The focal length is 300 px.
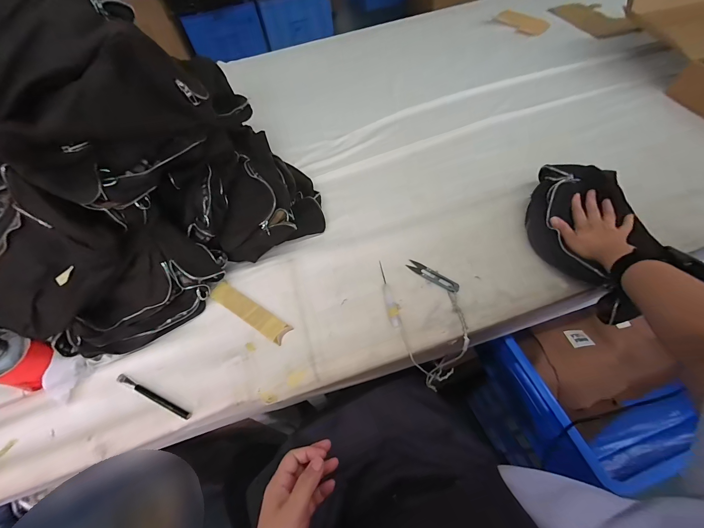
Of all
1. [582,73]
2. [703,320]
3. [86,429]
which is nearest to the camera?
[703,320]

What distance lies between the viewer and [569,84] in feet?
3.460

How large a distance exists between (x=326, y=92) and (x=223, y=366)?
39.69 inches

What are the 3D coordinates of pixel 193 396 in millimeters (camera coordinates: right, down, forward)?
(-242, 203, 460)

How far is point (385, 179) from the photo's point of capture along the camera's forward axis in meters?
0.708

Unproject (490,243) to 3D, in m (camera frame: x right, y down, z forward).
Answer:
(0.275, -0.040, 0.598)

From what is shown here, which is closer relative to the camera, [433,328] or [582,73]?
[433,328]

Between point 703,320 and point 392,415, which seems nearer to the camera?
point 703,320

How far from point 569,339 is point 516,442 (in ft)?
1.144

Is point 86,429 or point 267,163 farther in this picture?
point 267,163

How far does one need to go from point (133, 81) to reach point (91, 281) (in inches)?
13.01

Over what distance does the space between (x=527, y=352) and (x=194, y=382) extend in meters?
0.692

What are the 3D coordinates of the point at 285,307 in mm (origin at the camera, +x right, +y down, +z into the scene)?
(-118, 78, 537)

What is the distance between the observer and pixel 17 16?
38.6 cm

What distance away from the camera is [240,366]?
47.9 cm

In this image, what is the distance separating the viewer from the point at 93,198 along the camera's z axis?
17.09 inches

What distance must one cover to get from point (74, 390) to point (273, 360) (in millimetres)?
323

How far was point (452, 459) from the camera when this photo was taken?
0.492 m

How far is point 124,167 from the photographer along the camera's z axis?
451 mm

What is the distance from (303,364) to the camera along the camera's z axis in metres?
0.478

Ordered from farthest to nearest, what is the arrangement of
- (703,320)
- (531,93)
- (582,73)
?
(531,93)
(582,73)
(703,320)

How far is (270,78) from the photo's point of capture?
1099 millimetres

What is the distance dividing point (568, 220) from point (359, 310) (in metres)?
0.440
